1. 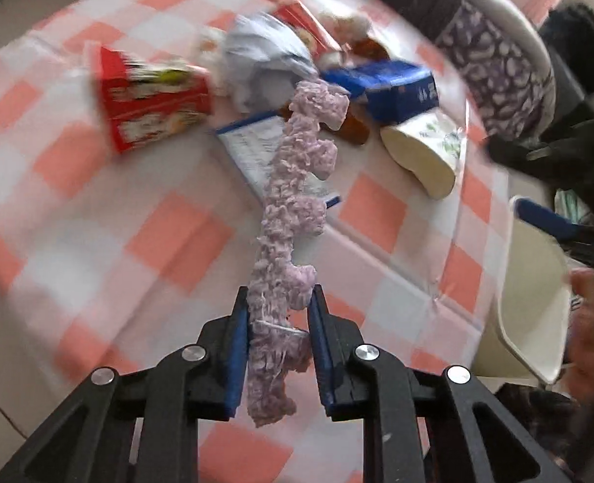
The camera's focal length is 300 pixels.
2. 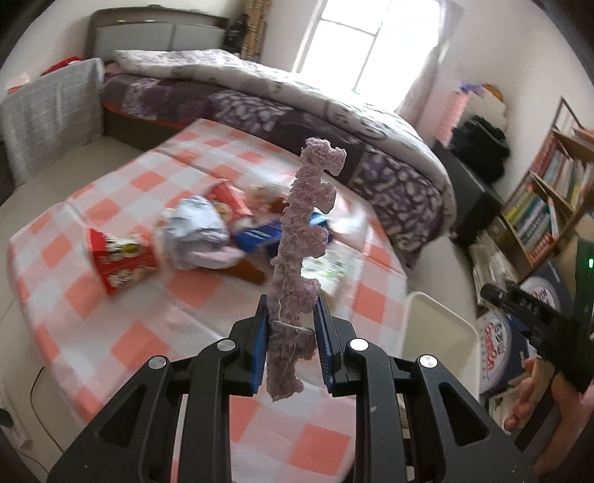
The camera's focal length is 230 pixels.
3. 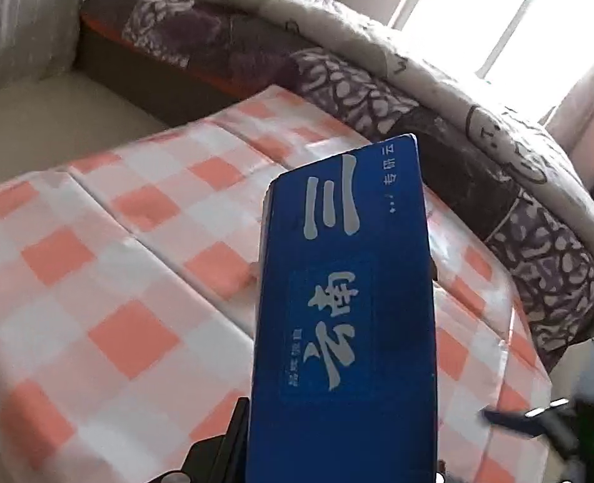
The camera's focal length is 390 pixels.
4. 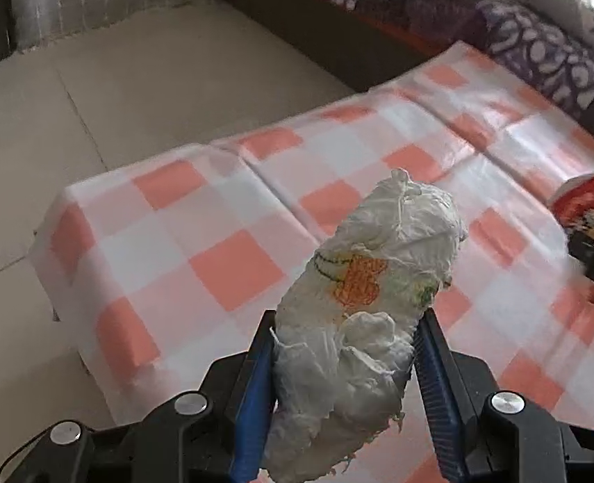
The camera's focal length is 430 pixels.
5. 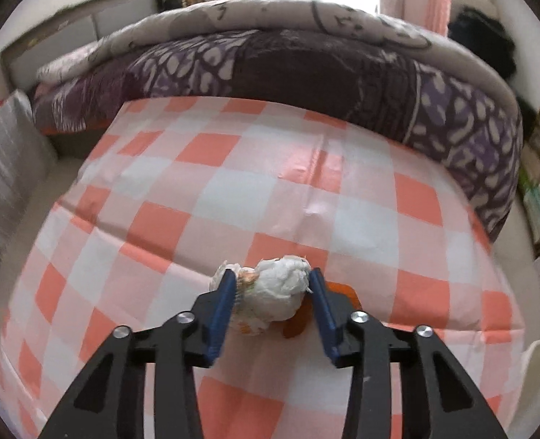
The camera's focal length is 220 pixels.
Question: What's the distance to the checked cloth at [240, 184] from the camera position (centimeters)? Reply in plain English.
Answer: 19.5 cm or so.

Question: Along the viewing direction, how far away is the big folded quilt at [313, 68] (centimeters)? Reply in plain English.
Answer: It's 24.9 cm away.

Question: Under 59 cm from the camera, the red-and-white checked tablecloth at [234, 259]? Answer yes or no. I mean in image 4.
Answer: Yes

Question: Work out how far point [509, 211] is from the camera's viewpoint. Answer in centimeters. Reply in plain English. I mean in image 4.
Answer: Maybe 41.2 cm.

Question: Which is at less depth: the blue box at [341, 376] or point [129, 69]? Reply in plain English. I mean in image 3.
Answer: The blue box at [341, 376] is closer.

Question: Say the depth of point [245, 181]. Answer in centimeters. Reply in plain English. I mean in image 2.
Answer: Its depth is about 43.6 cm.

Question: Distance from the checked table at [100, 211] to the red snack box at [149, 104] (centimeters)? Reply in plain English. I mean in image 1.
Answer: Close to 8.5 cm.

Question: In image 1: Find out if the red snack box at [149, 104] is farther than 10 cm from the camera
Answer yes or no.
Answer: Yes

